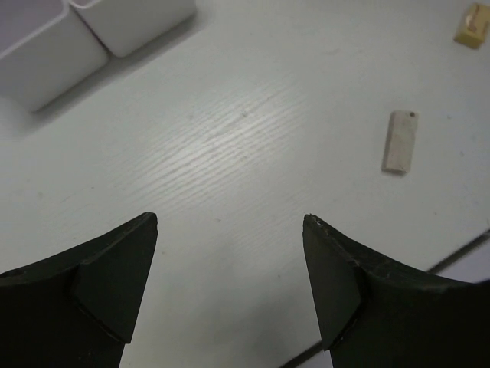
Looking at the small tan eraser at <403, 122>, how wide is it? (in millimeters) 23
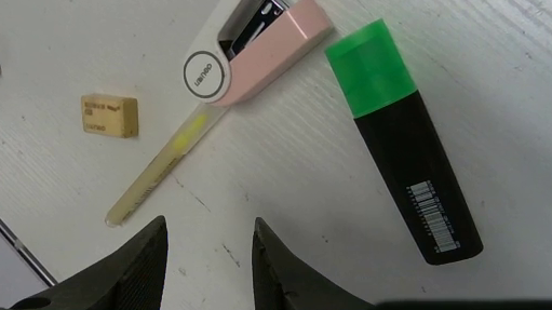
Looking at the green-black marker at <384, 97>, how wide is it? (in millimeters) 25
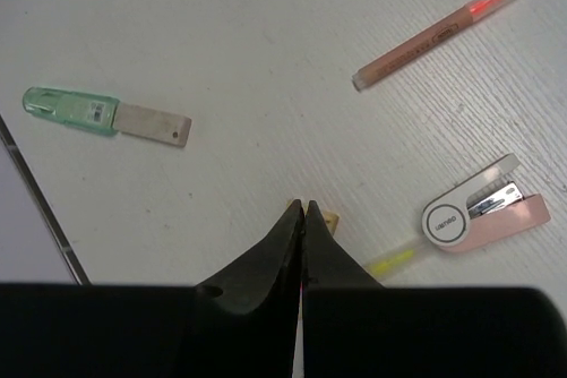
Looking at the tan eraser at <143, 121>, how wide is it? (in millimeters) 20
